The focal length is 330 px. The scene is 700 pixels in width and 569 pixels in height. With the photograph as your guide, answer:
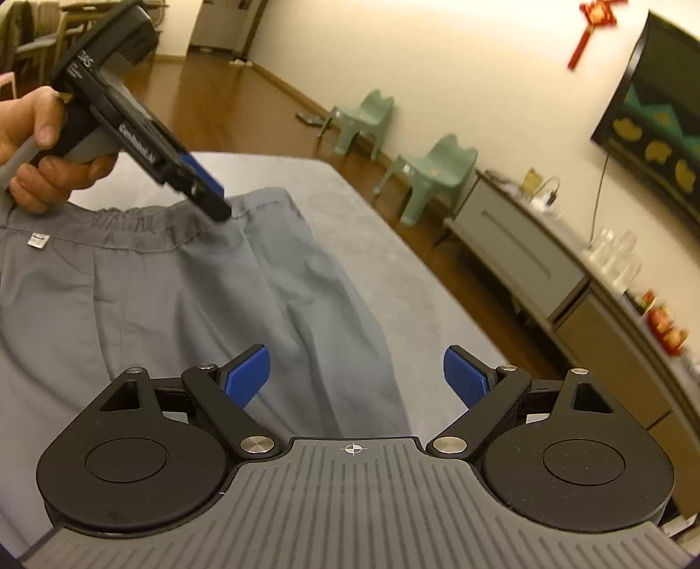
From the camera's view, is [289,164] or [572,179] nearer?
[289,164]

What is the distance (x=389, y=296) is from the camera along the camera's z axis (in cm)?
38.8

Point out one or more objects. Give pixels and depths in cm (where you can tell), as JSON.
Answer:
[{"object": "grey fabric-covered table", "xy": [394, 280], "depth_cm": 41.5}, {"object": "elastic waistband", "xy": [133, 232]}]

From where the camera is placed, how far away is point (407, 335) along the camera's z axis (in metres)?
0.349

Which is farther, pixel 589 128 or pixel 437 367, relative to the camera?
pixel 589 128

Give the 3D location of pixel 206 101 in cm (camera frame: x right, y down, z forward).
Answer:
(-117.8, -143.7, 205.9)

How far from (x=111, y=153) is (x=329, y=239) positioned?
0.965 feet

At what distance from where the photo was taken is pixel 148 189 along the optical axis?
0.369 meters

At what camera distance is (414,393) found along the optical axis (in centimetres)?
29.5

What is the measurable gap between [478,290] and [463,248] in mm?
302

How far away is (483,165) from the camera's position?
1.527 metres

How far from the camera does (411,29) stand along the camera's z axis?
1672 mm

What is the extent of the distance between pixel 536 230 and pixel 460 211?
367 millimetres

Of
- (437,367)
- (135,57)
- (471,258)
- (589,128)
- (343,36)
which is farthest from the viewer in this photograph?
(343,36)

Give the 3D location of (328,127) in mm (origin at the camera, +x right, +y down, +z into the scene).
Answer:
(-217, -1207, 2285)

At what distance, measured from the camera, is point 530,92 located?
1.224 metres

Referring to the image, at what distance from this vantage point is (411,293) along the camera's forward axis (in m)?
0.408

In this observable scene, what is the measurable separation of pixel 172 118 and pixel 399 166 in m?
1.489
